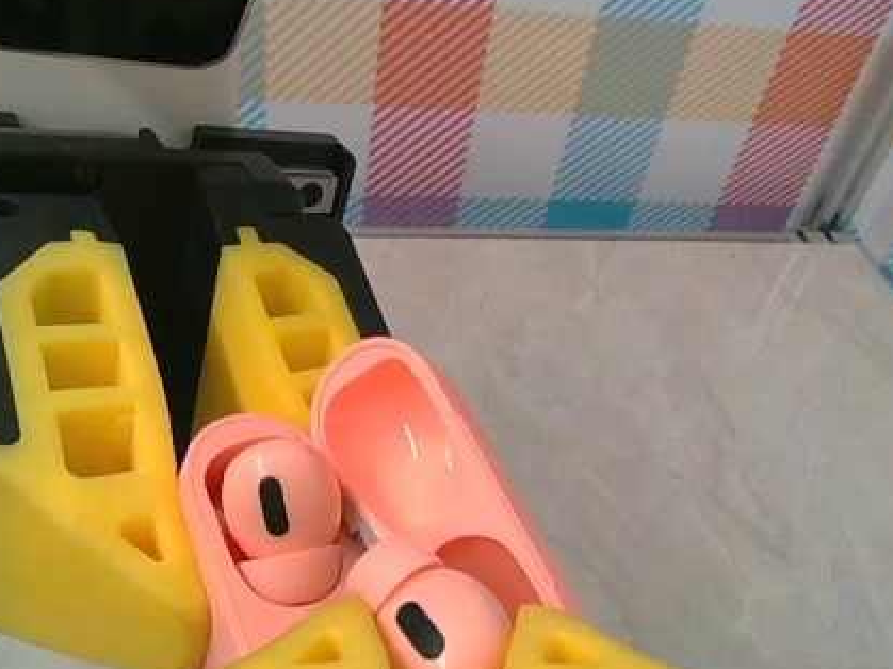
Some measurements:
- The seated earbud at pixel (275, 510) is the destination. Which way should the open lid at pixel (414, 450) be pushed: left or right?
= left
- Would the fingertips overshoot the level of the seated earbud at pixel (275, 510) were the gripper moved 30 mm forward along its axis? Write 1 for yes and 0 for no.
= 1
